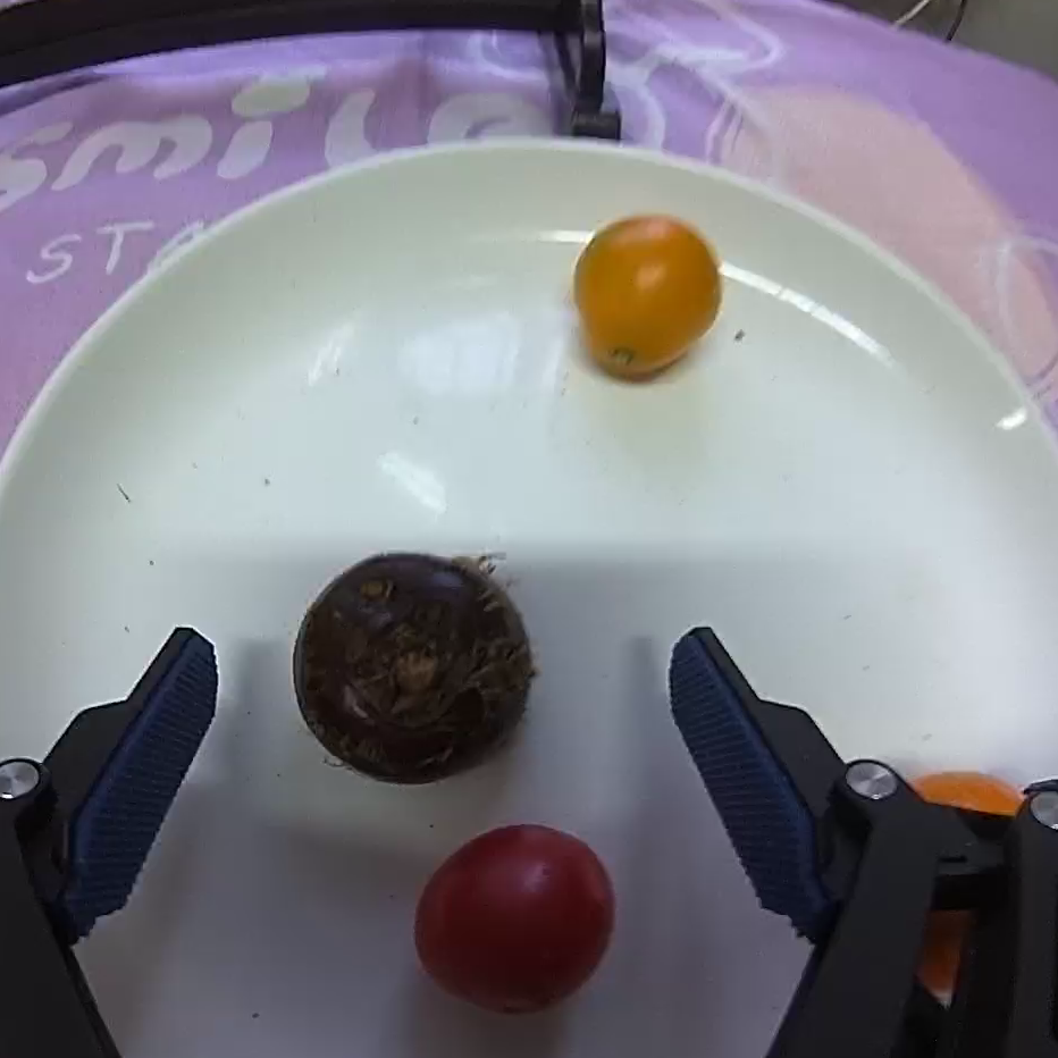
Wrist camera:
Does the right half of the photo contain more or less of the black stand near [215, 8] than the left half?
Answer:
Less
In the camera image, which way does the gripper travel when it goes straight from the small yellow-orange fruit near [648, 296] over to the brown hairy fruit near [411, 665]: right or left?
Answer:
Left
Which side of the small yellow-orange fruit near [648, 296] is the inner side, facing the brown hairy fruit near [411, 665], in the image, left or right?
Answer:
Left
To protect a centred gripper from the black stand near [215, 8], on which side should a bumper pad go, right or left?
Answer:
Left
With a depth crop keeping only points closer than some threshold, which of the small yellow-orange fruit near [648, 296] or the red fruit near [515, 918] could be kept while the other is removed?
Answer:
The red fruit
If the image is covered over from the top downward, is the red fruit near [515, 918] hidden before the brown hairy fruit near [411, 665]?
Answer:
No
